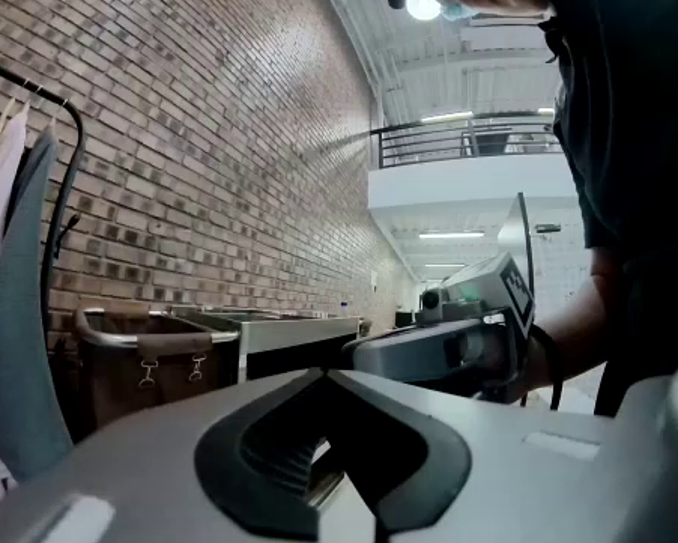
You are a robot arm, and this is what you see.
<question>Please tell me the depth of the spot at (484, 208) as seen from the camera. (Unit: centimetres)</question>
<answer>279.6 centimetres</answer>
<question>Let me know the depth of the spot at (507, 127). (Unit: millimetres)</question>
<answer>2640 millimetres</answer>
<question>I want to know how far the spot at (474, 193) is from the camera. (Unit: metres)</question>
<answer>2.590 metres</answer>
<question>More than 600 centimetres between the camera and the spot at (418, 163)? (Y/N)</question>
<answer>N</answer>
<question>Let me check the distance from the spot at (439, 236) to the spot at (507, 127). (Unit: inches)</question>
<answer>86.8 inches</answer>
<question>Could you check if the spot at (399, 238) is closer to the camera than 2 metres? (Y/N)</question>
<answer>N</answer>
